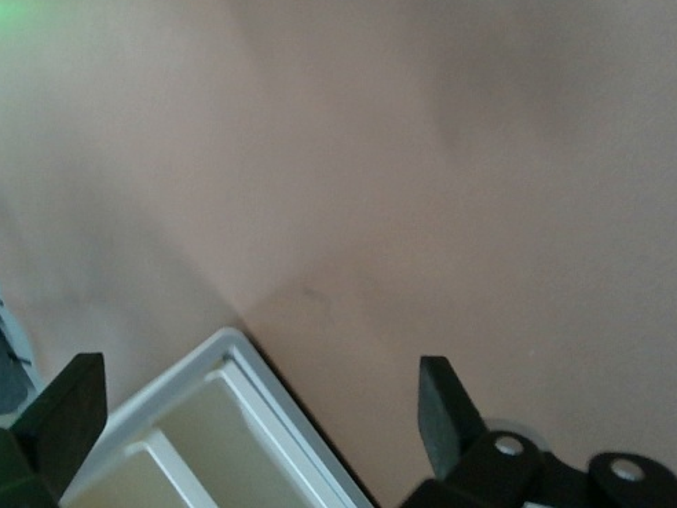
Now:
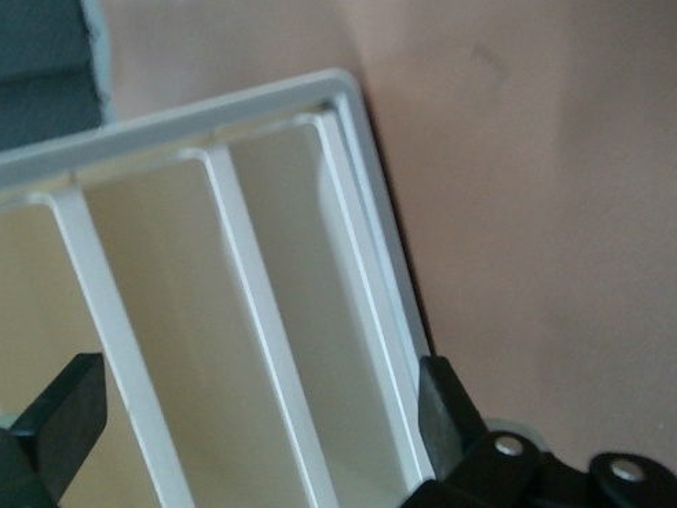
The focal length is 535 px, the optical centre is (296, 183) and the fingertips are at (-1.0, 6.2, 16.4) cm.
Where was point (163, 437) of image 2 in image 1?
out of view
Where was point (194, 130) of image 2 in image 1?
[132, 431]
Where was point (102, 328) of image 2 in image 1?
out of view
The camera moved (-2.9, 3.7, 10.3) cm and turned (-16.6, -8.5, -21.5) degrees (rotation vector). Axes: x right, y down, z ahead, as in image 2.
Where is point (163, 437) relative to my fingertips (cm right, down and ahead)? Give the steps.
In image 1: out of view, so can't triangulate
Estimated depth ≈ 21.3 cm
Right of the camera = (x - centre x) * depth / focal length = (163 - 296) * 21.3 / 535 = -5.3 cm
Down from the camera = (y - centre y) * depth / focal length = (437 - 183) * 21.3 / 535 = 10.1 cm
Offset = (right, down, depth) - fingertips = (-5.3, 10.1, 21.3) - (-1.0, 6.2, 16.4) = (-4.3, 3.9, 4.9) cm
Between the fingers? no
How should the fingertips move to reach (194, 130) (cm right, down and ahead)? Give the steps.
In image 1: (132, 431)
Lens distortion: small
Without the rotation = (132, 431) rotated by (16.6, 8.5, 21.5) degrees = (179, 205)
Disparity in y = 205 - 130 = 75 px
Pixels from centre = 205 - 183 = 22 px
Depth = (focal length * move down - pixels from centre * move ahead) / disparity = (535 * 3.7 - 22 * 10.3) / 75 = (1979.5 - 226.6) / 75 = 1752.9 / 75 = 23.4 cm
Right of the camera = (x - centre x) * depth / focal length = (194 - 296) * 23.4 / 535 = -4.5 cm
Down from the camera = (y - centre y) * depth / focal length = (130 - 183) * 23.4 / 535 = -2.3 cm
Offset = (right, down, depth) - fingertips = (-4.5, -2.3, 23.4) - (-1.0, 6.2, 16.4) = (-3.5, -8.5, 7.0) cm
Between the fingers? no
